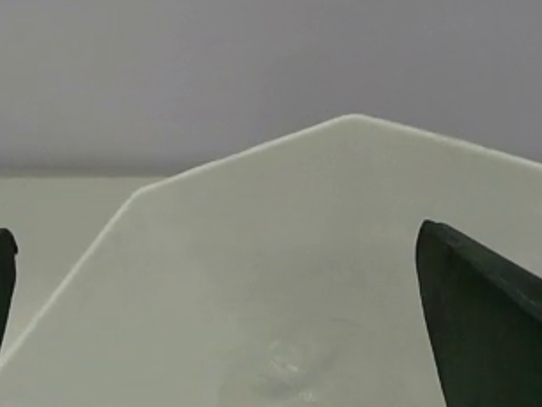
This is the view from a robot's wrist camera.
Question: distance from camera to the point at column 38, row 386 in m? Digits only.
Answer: 0.239

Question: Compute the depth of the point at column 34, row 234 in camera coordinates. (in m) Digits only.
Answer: 0.652

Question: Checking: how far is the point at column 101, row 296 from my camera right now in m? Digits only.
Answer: 0.259

